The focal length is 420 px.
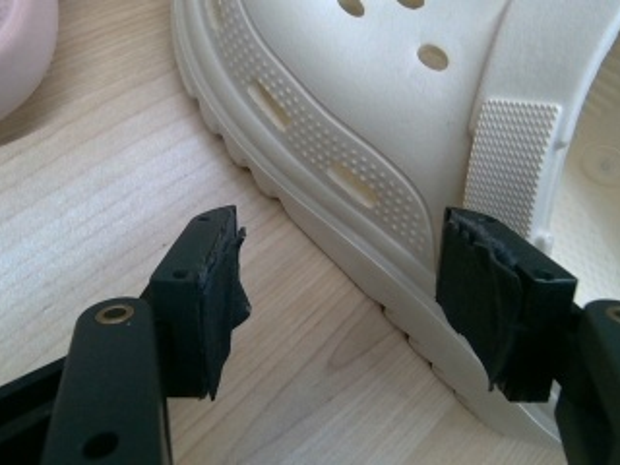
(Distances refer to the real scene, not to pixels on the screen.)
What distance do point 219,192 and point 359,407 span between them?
9.6cm

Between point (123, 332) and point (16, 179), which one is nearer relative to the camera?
point (123, 332)

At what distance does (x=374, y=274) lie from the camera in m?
0.15

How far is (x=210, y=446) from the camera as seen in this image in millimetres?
139

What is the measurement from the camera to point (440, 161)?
0.377ft

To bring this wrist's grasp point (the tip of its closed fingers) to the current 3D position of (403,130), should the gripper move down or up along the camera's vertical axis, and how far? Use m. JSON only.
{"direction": "up", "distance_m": 0.036}

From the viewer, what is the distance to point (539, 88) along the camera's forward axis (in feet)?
0.31

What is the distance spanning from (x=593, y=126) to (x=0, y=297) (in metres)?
0.21

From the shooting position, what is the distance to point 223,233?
3.57 inches

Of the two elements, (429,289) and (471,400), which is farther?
(471,400)

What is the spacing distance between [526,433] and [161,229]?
0.16 meters

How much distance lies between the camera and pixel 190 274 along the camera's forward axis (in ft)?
0.24

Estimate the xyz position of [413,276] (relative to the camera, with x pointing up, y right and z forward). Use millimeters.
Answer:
(-14, 34, 139)

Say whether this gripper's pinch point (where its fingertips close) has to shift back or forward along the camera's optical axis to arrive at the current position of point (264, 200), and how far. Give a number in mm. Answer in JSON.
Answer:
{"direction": "forward", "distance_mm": 48}

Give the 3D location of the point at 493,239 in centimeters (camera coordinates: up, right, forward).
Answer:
(-0.1, 3.5, 8.1)

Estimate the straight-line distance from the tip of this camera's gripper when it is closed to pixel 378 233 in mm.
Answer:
29

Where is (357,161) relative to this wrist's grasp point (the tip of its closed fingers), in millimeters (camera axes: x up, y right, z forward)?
(29, 8, 13)

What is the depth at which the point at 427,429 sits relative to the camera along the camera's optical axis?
0.17 meters

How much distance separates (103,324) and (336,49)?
93 mm

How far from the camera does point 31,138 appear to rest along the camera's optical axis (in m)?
0.14

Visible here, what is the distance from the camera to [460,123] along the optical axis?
0.362 ft

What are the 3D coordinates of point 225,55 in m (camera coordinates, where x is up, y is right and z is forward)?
(0.058, -0.028, 0.136)

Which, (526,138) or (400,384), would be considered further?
(400,384)

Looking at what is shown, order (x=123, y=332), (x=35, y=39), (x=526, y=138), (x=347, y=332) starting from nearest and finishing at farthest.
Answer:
(x=123, y=332) < (x=526, y=138) < (x=35, y=39) < (x=347, y=332)

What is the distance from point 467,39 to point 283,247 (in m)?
0.09

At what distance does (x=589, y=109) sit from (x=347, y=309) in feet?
0.37

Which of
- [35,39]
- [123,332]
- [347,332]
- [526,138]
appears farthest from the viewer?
[347,332]
